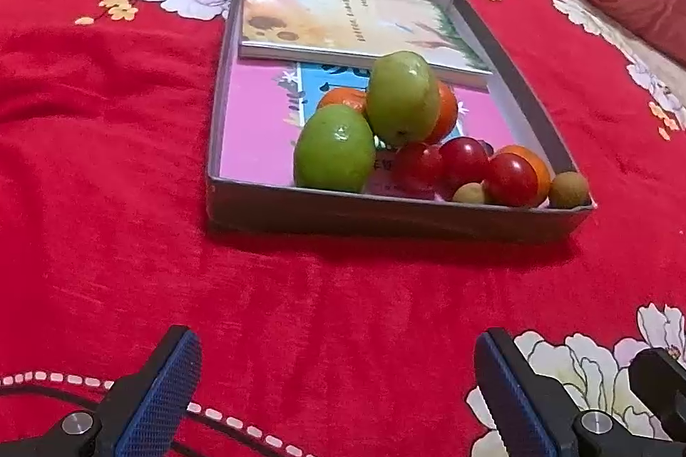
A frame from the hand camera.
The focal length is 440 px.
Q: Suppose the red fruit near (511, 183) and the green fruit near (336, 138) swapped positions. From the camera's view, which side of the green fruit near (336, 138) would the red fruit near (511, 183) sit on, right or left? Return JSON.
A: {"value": "left"}
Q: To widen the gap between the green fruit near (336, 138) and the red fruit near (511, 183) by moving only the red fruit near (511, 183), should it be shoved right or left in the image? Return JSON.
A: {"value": "right"}
